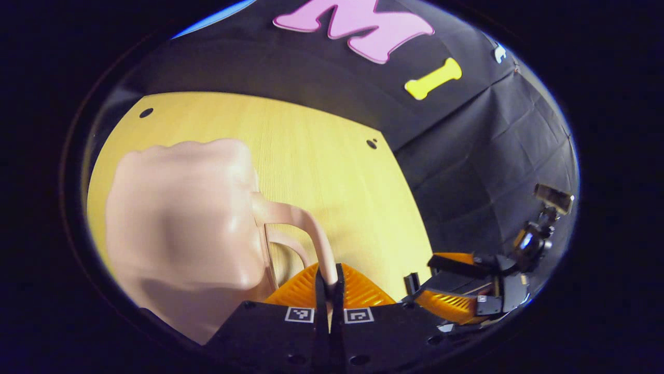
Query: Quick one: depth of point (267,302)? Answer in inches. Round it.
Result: Its depth is about 3 in.
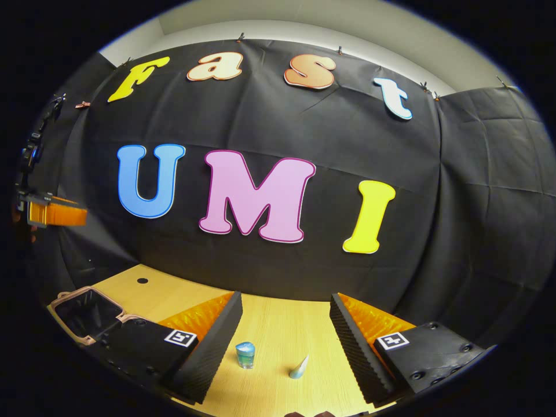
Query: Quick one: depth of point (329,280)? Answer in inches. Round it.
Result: Its depth is about 27 in.
